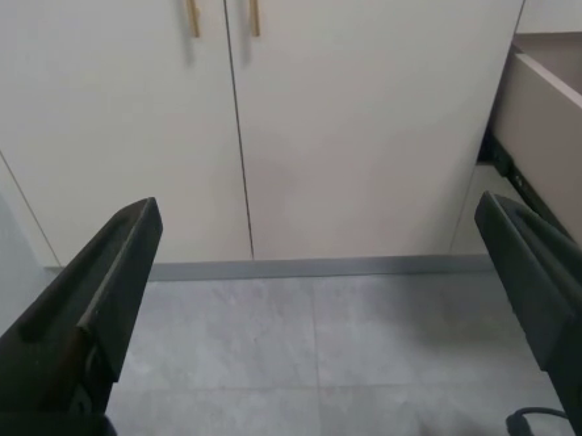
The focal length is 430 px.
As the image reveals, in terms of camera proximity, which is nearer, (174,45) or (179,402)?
(174,45)

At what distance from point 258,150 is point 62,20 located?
0.330 metres

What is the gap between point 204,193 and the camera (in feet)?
2.560

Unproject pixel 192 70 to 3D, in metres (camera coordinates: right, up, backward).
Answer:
(-0.144, 0.216, -0.633)

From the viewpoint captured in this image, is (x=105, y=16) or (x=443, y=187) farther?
(x=443, y=187)

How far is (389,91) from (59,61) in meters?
0.486

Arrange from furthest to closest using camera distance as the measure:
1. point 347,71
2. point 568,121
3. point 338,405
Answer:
point 338,405 → point 347,71 → point 568,121

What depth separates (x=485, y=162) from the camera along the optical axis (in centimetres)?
76.3

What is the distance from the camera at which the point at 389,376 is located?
0.812 m

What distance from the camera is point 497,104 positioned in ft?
2.334

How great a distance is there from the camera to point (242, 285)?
3.252 feet

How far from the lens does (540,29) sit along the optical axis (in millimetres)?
618

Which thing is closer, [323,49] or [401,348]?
[323,49]

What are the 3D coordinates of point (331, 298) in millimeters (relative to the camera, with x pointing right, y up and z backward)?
(91, -182, -958)

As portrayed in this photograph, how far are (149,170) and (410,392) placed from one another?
619 millimetres

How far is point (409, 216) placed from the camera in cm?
83.2

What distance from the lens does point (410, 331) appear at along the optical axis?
2.912 feet

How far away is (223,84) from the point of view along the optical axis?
650 mm

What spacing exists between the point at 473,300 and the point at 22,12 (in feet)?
3.164

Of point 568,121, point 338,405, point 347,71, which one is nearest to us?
point 568,121

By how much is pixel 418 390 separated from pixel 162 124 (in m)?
0.654

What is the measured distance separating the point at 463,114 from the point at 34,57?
2.133 feet

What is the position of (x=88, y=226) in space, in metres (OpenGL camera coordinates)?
(-0.385, -0.017, -0.811)
